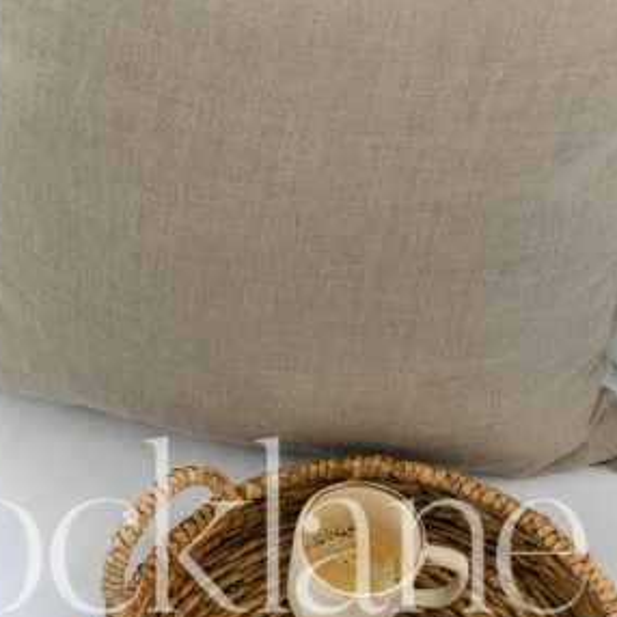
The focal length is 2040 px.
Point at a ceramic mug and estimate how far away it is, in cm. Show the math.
Position in the image: (363, 561)
Edges: (288, 574), (460, 553)
Size in pixels = √((460 - 288)² + (574 - 553)²) = 173 px
True size ≈ 11.7 cm
Depth = focal length · true size / size in pixels = 2040 · 11.7 / 173 = 138.0 cm
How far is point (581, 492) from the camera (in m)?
1.448
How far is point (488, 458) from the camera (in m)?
1.396
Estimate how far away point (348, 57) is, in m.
1.209
